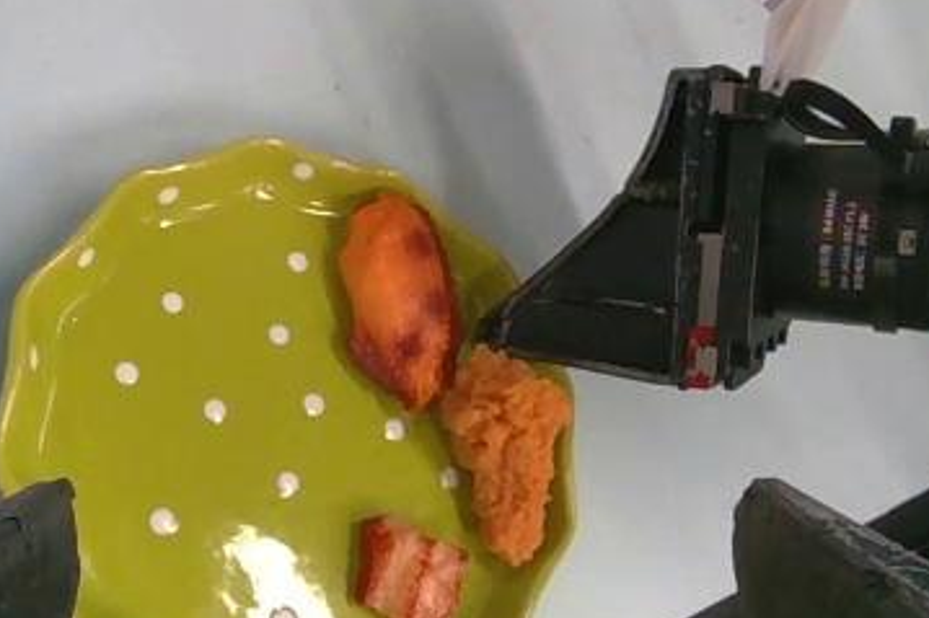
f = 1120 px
- Placing a thin print of this photo face up on a lightbox and looking down, which side would the green plate seen at (192, 399) appear on: right or left?
= left
- Which direction, right or left, would a camera pan that heads toward the green plate seen at (192, 399)?
= left
